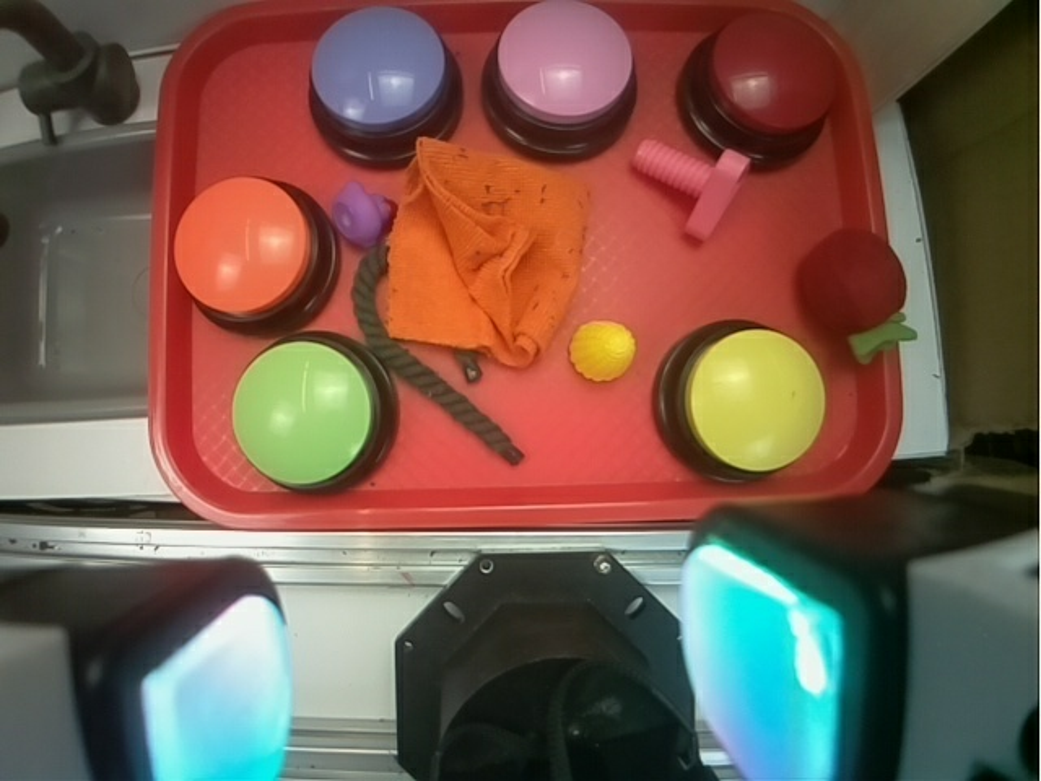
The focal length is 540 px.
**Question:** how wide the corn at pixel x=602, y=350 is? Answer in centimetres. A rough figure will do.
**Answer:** Somewhere near 3 cm.

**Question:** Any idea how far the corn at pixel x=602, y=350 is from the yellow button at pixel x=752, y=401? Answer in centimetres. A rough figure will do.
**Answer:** I'd say 8 cm.

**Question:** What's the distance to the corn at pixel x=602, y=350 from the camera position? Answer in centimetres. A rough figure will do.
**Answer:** I'd estimate 27 cm.

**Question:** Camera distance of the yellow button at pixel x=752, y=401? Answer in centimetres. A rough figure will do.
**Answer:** Looks like 26 cm.

